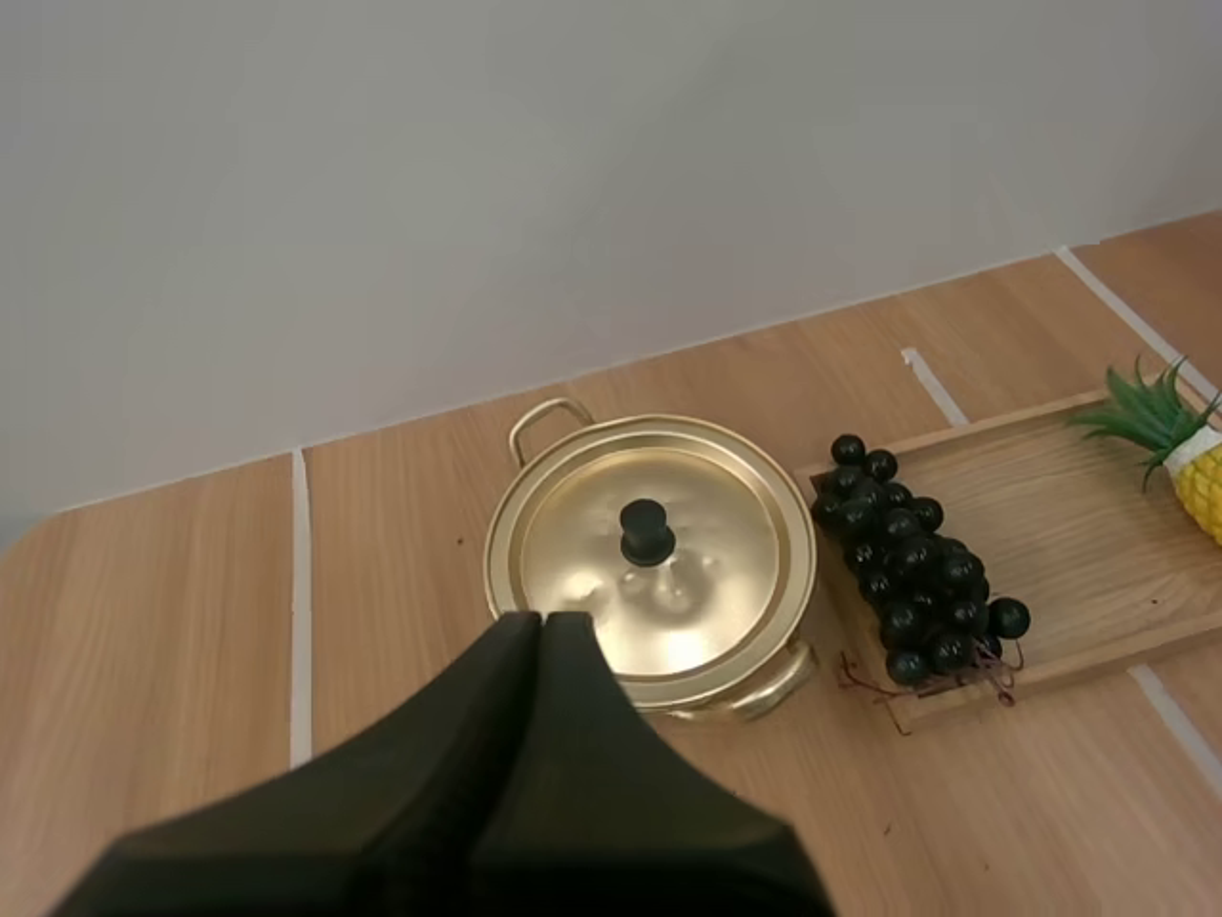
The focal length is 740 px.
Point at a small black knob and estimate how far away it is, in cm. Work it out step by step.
Position in the image: (646, 528)
Edge pixels: (622, 534), (673, 531)
Apparent size = √((673 - 622)² + (534 - 531)²) = 51 px
True size ≈ 2.5 cm
Distance from the camera = focal length · true size / apparent size = 740 · 2.5 / 51 = 36.3 cm
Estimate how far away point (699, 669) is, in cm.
33.0
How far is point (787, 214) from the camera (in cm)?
50.0
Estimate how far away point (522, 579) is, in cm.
36.9
